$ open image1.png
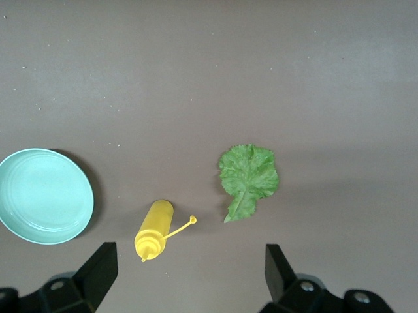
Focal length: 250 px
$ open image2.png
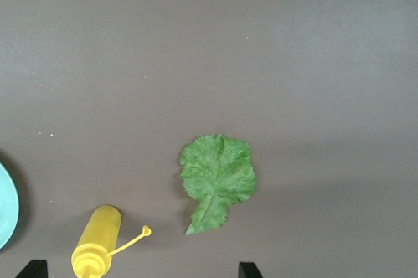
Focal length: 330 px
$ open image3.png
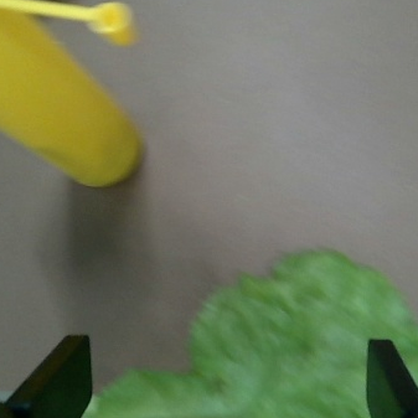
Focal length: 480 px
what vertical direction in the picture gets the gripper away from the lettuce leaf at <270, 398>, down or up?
Up.
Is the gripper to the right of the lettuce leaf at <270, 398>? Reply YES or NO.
NO.
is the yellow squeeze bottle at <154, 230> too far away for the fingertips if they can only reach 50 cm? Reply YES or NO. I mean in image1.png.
NO.
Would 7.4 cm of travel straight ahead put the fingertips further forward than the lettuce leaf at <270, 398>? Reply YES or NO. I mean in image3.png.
YES.
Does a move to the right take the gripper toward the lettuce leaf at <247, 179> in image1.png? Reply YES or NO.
YES.
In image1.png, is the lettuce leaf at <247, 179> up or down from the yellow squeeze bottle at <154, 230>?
Up.
